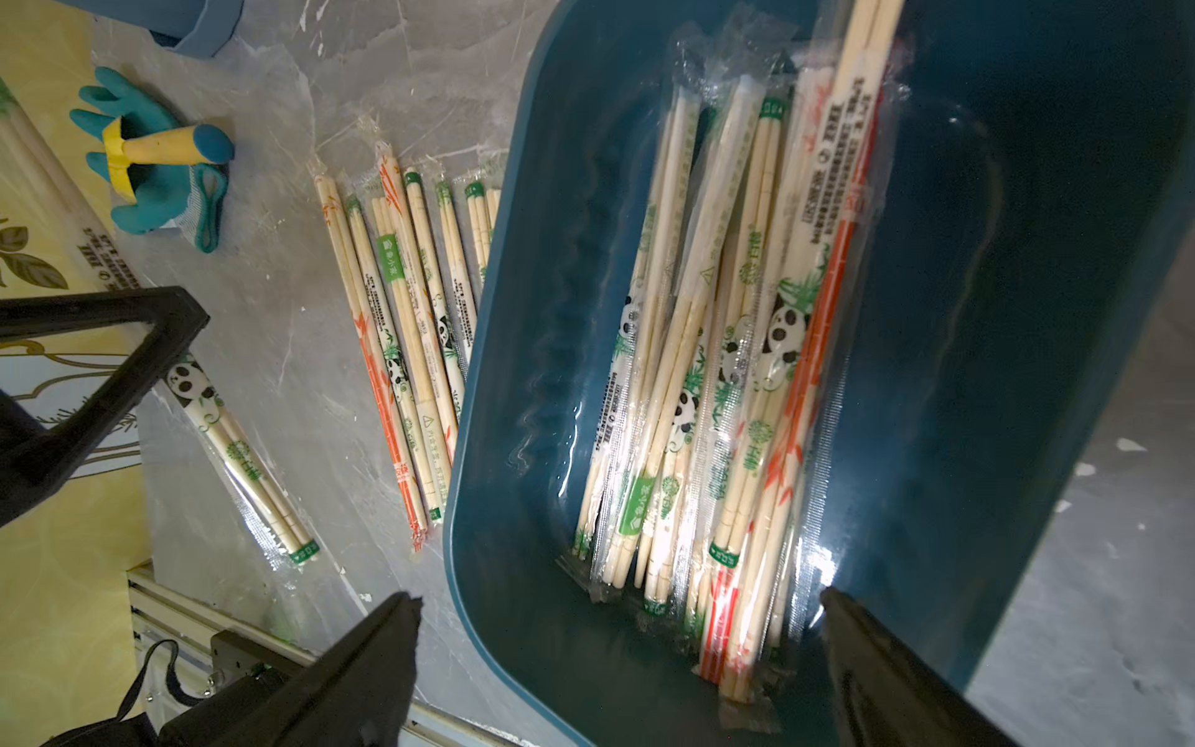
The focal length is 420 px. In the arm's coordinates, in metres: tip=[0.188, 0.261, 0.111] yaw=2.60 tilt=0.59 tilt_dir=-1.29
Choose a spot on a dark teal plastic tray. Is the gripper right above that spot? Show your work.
Dark teal plastic tray: pixel (1035, 224)
Spot straight below the gripper: (699, 493)
Error right in the picture: about 0.099 m
Error up in the picture: about 0.092 m
Picture right, in the arm's axes = (cos(yaw), sin(yaw)) = (cos(2.60), sin(2.60)) = (-0.857, 0.516)
Picture up, in the arm's axes = (-sin(yaw), cos(yaw)) = (-0.516, -0.857)
Move = error right * picture right + error up * picture up = 0.099 * (-0.857, 0.516) + 0.092 * (-0.516, -0.857) = (-0.132, -0.028) m
Goal = tip + move = (0.188, 0.261) + (-0.132, -0.028) = (0.056, 0.233) m
Distance to move = sqrt((-0.132)^2 + (-0.028)^2) = 0.135 m
Lined up (within 0.02 m)? 0.135 >= 0.02, so no
